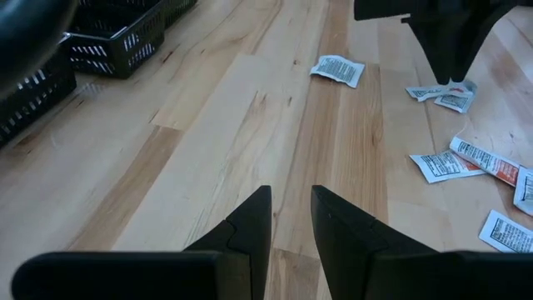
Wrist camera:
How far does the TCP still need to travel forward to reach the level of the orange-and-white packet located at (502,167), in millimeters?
It's 113 mm.
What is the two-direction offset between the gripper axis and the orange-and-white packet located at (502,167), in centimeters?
Go 18.9 cm to the right and 3.4 cm down.
